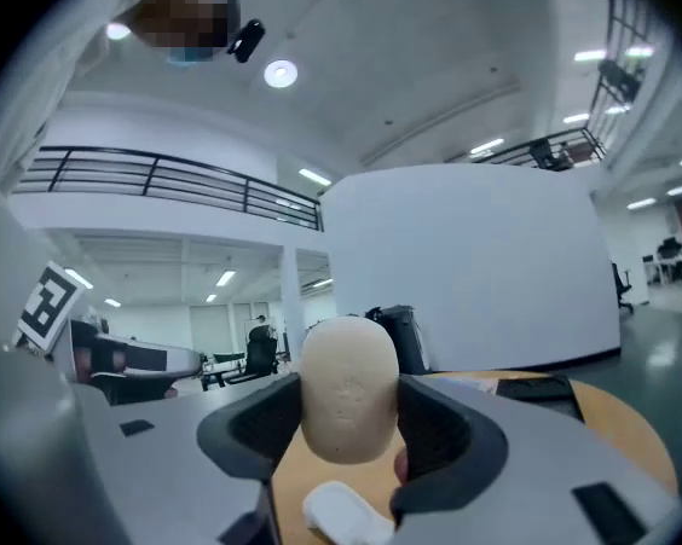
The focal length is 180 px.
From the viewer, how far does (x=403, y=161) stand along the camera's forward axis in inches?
220.74

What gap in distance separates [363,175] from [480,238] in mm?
2140

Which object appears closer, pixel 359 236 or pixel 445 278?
pixel 445 278

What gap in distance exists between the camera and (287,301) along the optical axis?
8.788ft

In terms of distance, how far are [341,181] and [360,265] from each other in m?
1.706

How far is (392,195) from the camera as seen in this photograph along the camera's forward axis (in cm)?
255.1

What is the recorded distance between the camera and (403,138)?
465.3 cm

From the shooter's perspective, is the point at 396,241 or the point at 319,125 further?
the point at 319,125

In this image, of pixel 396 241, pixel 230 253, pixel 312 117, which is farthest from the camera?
pixel 312 117

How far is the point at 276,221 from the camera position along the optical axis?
2.839m

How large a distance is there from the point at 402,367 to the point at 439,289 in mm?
1032

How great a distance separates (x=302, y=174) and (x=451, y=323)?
5.415m

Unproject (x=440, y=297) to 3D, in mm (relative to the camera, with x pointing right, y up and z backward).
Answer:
(1196, -296, -1993)

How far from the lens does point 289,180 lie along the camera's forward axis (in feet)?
16.798

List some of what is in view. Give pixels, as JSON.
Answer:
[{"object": "white packet", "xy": [346, 521]}]

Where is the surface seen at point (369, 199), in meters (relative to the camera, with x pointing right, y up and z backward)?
(0.446, 1.176, -2.836)

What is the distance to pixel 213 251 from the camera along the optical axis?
2.786m

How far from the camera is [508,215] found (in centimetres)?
151.2
